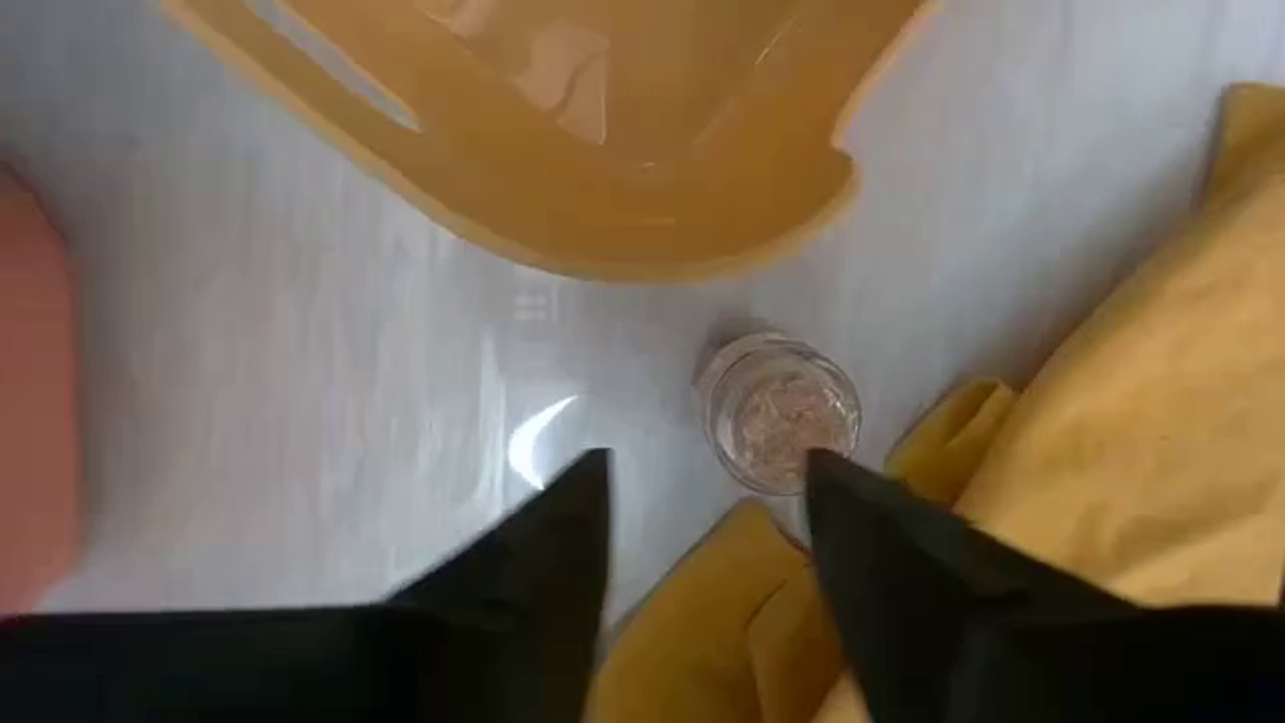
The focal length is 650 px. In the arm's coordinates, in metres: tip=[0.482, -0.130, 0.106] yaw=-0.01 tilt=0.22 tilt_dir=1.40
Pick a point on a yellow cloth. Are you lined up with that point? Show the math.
Yellow cloth: at (1125, 483)
Spot straight below the gripper: (675, 372)
Offset right in the picture ≈ 0.134 m
Offset up in the picture ≈ -0.029 m
Picture right, in the arm's axes = (cos(yaw), sin(yaw)) = (cos(-0.01), sin(-0.01)) = (1.000, -0.010)
Picture up, in the arm's axes = (-sin(yaw), cos(yaw)) = (0.010, 1.000)
Move = offset right × picture right + offset up × picture up = 0.134 × (1.000, -0.010) + (-0.029) × (0.010, 1.000) = (0.134, -0.030) m
New position = tip + move = (0.482, -0.130) + (0.134, -0.030) = (0.616, -0.160) m
Length of the move = √(0.134² + (-0.030)²) = 0.137 m
Lined up (within 0.02 m)? 0.137 ≥ 0.02, so no
